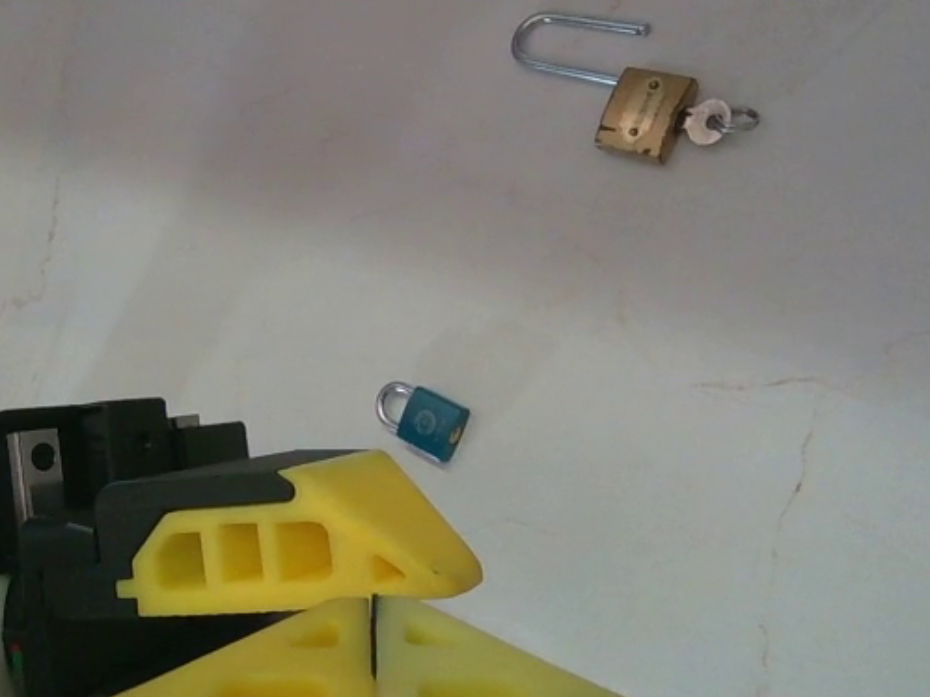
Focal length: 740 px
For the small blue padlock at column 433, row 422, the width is 23 mm.
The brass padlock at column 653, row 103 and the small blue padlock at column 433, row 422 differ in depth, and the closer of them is the brass padlock.
